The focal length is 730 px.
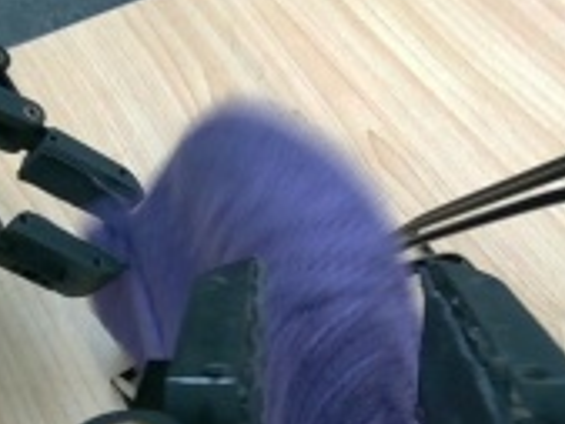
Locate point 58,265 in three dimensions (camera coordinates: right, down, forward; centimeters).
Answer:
(-7.1, 1.7, 22.9)

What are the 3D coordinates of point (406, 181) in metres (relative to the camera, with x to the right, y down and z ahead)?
(0.063, -0.015, 0.375)

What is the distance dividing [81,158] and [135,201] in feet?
0.08

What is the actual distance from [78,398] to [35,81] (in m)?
0.20

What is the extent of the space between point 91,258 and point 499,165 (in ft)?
0.76

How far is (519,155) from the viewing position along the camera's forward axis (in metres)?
0.39

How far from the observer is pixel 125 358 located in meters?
0.32

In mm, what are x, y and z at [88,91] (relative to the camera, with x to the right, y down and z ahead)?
(-108, -66, 412)

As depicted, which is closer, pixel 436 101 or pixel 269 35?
pixel 436 101

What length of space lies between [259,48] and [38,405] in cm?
23.7

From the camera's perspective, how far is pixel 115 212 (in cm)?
25.5

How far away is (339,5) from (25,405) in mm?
294

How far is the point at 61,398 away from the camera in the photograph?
306 millimetres

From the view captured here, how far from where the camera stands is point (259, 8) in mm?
452

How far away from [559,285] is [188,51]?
242 mm

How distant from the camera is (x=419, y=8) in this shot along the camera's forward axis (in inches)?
17.80

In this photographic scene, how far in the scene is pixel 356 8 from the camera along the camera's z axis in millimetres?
452

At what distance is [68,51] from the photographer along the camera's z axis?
43.0cm

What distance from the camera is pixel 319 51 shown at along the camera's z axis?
1.412 ft
